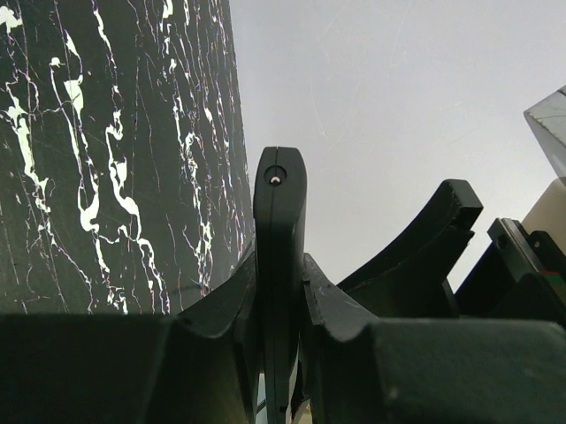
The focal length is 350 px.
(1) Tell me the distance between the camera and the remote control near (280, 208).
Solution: 3.4in.
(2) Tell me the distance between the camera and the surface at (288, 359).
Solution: 4.4in.
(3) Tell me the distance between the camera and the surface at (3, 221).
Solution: 6.3in.
